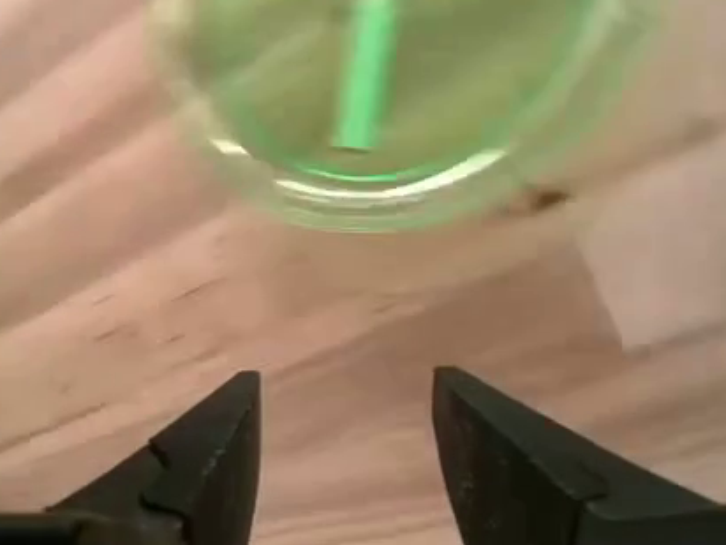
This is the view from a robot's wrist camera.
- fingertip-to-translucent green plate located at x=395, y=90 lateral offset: Right by 2cm
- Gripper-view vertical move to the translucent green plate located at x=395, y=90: Up
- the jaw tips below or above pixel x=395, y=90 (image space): Below
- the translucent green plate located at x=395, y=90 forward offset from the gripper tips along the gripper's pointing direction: 9cm
